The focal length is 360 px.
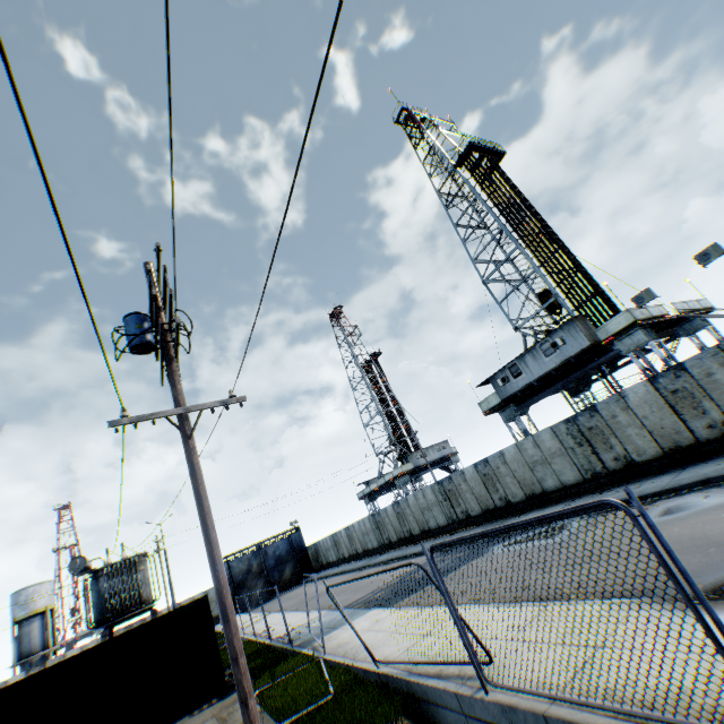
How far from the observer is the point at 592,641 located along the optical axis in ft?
18.5

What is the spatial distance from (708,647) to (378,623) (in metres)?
9.64

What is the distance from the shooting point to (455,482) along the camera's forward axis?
24344mm

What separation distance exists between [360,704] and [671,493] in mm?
11550

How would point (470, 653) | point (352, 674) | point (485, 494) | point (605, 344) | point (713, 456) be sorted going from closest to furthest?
point (470, 653) < point (352, 674) < point (713, 456) < point (605, 344) < point (485, 494)

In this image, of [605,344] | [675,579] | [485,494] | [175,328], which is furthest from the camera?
[485,494]

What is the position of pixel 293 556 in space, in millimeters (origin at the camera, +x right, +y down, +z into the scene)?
(-8679, 24603, 45906)

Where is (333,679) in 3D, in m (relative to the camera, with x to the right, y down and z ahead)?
(-0.69, 7.62, 8.70)

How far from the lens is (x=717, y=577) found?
6.20m

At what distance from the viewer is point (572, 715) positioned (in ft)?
14.3

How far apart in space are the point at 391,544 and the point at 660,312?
2619cm

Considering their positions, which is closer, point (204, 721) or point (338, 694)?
point (338, 694)

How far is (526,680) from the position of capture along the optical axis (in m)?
5.43

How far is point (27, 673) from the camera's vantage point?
30062mm

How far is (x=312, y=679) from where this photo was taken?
9.53 metres

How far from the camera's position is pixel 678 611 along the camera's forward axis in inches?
213

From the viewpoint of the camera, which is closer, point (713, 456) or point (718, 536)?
point (718, 536)

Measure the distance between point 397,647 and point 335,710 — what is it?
2286 mm

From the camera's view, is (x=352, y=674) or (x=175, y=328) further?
(x=352, y=674)

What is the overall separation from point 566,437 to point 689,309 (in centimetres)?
1239

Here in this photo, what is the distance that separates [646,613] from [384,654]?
20.0 ft

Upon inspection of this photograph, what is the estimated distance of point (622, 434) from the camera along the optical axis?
615 inches

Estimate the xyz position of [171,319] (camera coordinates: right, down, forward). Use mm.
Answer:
(-3904, -869, 7414)
